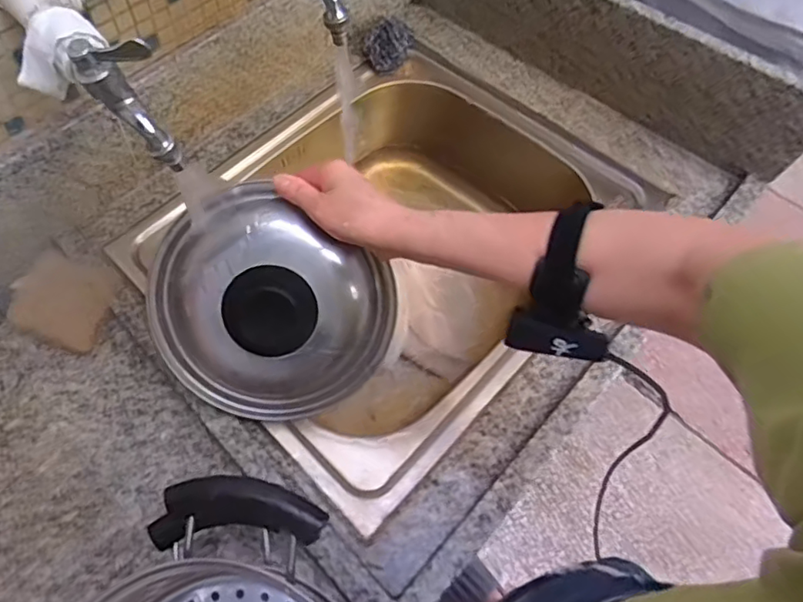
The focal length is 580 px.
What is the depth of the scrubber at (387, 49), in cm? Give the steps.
Edges: (407, 24), (368, 66)
Actual size ≈ 8.5 cm
Size in the image = sqrt((407 - 368)^2 + (66 - 24)^2) = 57 px
Depth = focal length * actual size / size in the image = 580 * 8.5 / 57 = 86.5 cm
